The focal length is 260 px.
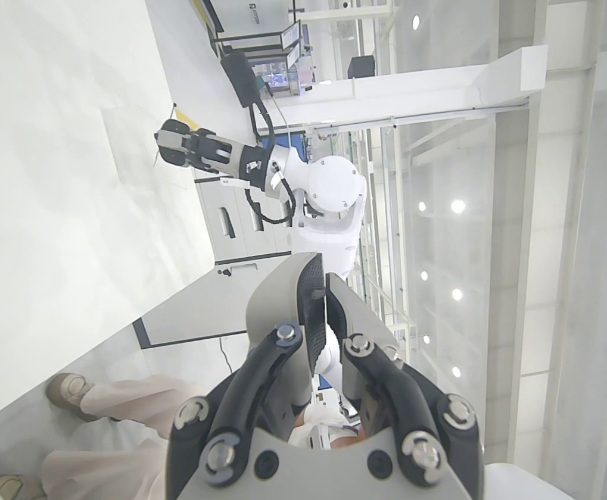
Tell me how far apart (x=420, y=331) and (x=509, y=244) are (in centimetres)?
222.6

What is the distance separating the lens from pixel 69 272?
274mm

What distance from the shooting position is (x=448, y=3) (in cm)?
287.0

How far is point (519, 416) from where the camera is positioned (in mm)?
2622

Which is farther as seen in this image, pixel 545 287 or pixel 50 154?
pixel 545 287

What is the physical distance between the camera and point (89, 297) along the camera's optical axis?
29.3 cm

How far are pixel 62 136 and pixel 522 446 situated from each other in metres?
4.217

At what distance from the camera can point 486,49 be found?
8.157 feet

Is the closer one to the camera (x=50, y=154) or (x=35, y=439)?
(x=50, y=154)

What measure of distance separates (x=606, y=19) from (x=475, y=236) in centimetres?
191.0

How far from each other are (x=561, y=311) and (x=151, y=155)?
329.9 cm

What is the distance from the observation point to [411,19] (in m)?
3.364

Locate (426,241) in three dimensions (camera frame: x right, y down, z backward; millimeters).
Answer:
(1902, -113, -3955)

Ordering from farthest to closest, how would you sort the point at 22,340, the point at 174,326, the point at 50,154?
the point at 174,326, the point at 50,154, the point at 22,340

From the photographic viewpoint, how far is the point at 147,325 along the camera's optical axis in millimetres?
1237

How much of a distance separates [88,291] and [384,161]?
4430 mm

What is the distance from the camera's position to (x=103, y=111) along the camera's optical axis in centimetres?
36.5

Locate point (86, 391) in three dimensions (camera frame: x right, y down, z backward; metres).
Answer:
(-0.679, 0.447, -0.854)

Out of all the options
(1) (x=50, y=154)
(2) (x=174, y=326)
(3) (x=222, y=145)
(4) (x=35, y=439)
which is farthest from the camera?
(2) (x=174, y=326)

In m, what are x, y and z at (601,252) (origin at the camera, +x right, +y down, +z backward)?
(2.336, 0.018, -1.955)

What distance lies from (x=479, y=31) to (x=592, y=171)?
1.684m

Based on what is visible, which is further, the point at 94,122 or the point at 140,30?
the point at 140,30

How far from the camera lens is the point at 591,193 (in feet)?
6.571
